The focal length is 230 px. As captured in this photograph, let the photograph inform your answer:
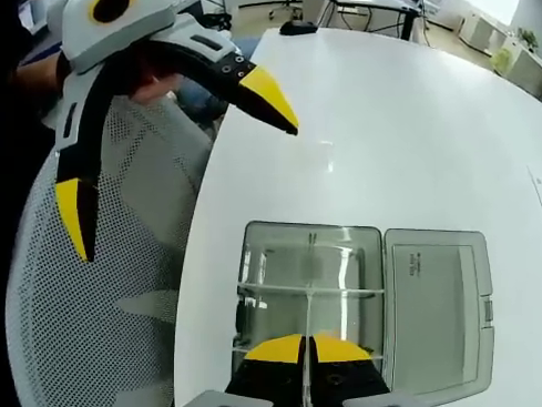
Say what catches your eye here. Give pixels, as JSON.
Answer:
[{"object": "clear plastic compartment box", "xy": [258, 252]}, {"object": "thin clear divider", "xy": [309, 294]}]

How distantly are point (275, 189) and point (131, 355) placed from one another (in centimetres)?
24.6

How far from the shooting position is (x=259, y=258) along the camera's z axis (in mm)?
230

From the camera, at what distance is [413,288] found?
165mm

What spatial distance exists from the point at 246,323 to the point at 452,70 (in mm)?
725

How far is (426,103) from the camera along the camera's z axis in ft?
1.09

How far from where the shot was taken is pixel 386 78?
1.225ft

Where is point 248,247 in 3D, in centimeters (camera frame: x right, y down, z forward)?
(-1.9, 3.8, 19.8)

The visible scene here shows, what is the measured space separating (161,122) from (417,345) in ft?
1.14

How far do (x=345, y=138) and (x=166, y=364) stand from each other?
0.36 m

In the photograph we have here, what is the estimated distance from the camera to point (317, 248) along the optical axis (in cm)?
22.7

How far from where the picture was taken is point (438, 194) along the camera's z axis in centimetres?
24.2

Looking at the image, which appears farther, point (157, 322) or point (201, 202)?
point (201, 202)

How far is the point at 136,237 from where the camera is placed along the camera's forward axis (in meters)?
0.21

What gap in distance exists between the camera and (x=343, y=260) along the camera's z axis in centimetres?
21.7

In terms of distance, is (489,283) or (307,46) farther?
(307,46)

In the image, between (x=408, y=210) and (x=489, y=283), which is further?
(x=408, y=210)

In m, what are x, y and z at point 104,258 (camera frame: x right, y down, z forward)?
(-0.159, 0.045, 0.175)
